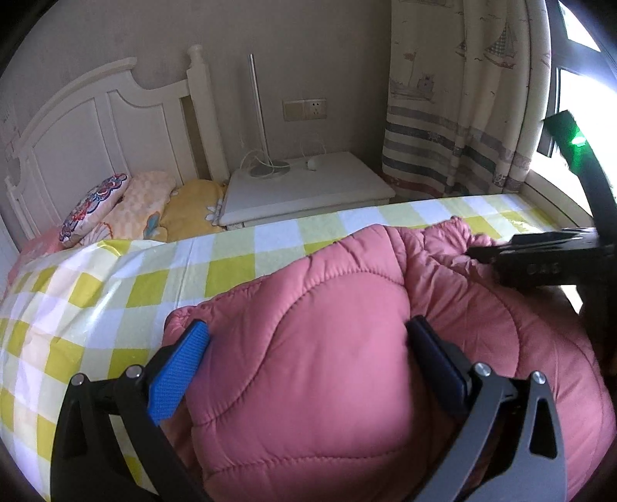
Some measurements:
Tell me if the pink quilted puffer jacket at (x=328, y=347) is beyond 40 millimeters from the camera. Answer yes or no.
yes
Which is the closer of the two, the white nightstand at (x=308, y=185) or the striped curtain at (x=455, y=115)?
the striped curtain
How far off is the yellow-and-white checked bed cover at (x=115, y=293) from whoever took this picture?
242 millimeters
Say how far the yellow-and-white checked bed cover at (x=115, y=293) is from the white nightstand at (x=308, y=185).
652 millimeters
